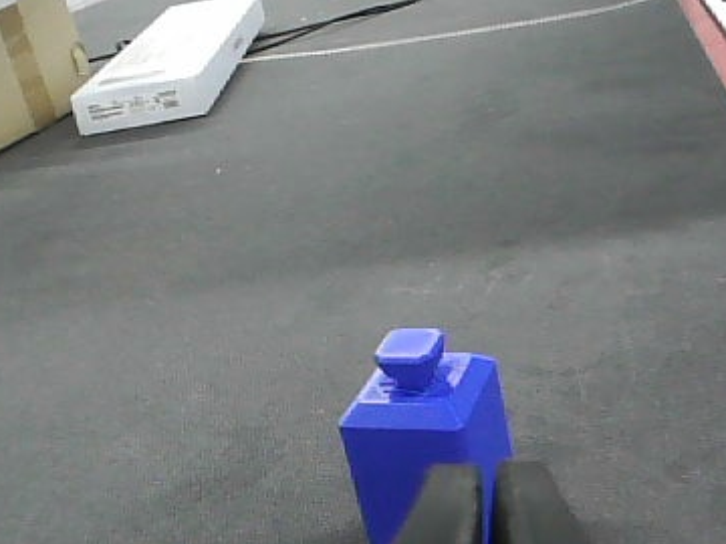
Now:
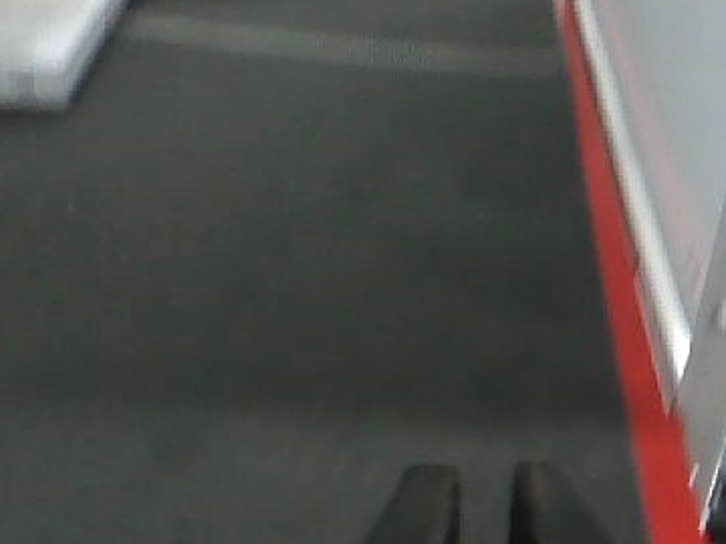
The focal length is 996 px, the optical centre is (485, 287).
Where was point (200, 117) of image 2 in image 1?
[327, 98]
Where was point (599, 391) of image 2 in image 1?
out of view
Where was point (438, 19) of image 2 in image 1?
out of view
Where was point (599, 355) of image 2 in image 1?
out of view
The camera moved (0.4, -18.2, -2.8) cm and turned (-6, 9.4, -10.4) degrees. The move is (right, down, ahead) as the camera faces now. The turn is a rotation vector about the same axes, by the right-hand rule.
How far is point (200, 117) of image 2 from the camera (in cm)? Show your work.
Same point in image 1: (327, 98)
Lens distortion: small
Corrected for the turn = (327, 98) rotated by (6, -9.4, 10.4) degrees = (197, -65)
Shift in y = -65 - 117 = -182 px
Pixels from centre = -65 - 287 = -352 px
Depth = (focal length · move down - pixels from centre · move ahead) / shift = (996 · (-18.2) - (-352) · (-2.8)) / (-182) = (-18127.2 - 985.6) / (-182) = -19112.8 / (-182) = 105.0 cm
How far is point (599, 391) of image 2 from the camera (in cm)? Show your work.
Same point in image 1: out of view, so can't triangulate
Depth by eye ≈ 69.1 cm
